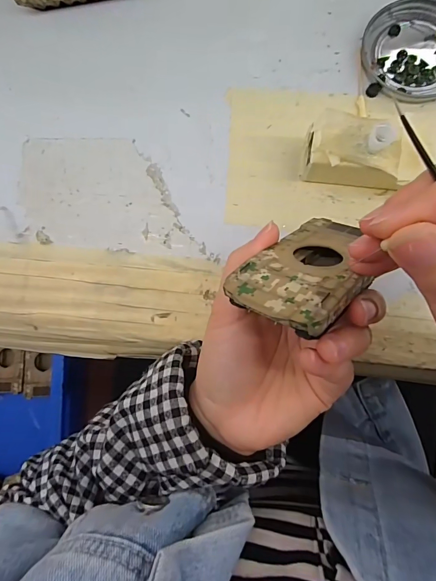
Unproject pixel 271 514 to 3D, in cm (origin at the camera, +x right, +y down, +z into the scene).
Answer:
(3.2, 13.5, 23.0)

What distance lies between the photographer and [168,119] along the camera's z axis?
0.274 metres

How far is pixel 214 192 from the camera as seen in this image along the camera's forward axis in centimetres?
26.7

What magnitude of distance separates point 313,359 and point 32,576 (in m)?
0.156

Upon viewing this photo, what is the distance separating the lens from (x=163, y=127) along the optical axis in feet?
0.898

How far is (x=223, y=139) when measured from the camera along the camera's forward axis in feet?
0.884

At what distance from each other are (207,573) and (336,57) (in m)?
0.335

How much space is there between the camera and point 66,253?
268 mm

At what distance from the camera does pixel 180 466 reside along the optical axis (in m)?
0.201

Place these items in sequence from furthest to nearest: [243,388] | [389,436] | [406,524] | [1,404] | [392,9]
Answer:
[1,404] > [389,436] > [392,9] > [406,524] > [243,388]

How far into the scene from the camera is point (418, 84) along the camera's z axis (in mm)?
263

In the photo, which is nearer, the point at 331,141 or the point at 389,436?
the point at 331,141

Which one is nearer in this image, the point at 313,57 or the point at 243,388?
the point at 243,388

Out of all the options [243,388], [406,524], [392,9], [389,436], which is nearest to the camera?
[243,388]

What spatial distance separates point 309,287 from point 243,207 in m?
0.122

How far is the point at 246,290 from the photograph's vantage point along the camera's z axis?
0.164 meters

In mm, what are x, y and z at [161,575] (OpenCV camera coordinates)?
(-24, 118, 160)

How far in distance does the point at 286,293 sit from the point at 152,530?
0.134 meters

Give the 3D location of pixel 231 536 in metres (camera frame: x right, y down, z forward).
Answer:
(0.006, 0.120, 0.188)

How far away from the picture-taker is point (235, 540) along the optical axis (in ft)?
0.615

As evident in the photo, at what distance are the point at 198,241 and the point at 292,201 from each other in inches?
2.91

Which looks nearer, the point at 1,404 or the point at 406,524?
the point at 406,524

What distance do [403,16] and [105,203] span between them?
269 millimetres
